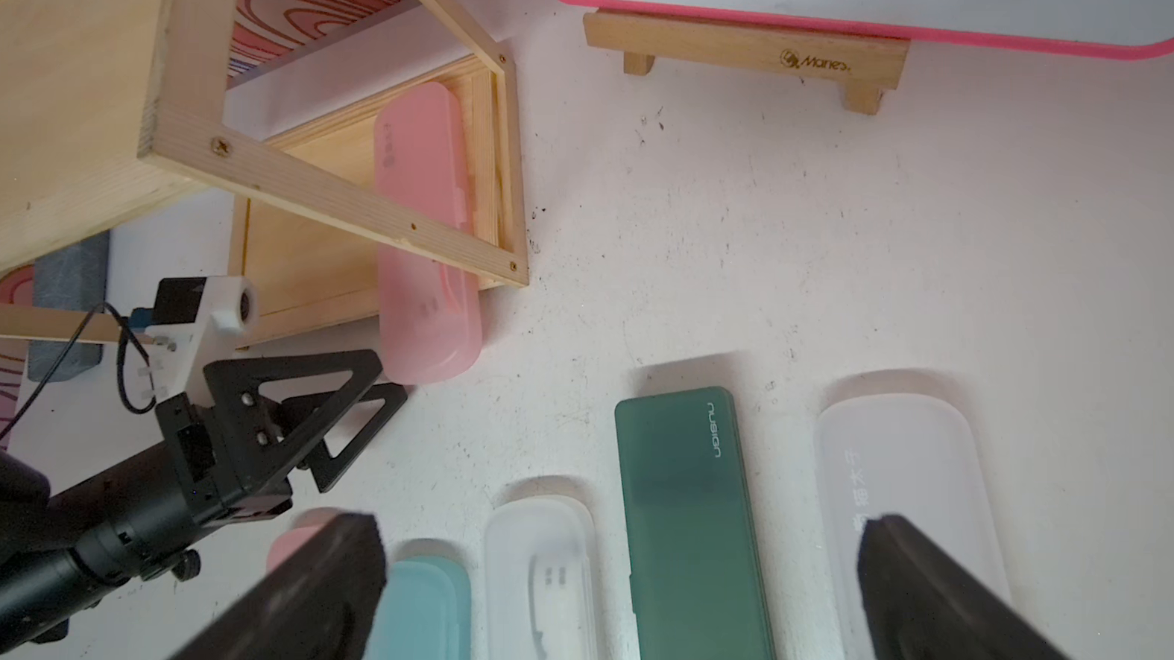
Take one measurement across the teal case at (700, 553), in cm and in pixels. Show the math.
Actual span ≈ 7.0 cm
Edges: (631, 563), (755, 546)
Apparent span = √((755 - 631)² + (563 - 546)²) = 125 px
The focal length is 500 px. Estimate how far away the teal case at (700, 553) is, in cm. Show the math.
Depth = focal length · actual span / apparent span = 500 · 7.0 / 125 = 28.0 cm
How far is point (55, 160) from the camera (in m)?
0.22
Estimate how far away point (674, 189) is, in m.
0.35
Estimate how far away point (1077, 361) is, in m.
0.25
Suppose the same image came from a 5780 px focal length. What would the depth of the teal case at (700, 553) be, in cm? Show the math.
Depth = focal length · actual span / apparent span = 5780 · 7.0 / 125 = 323.7 cm
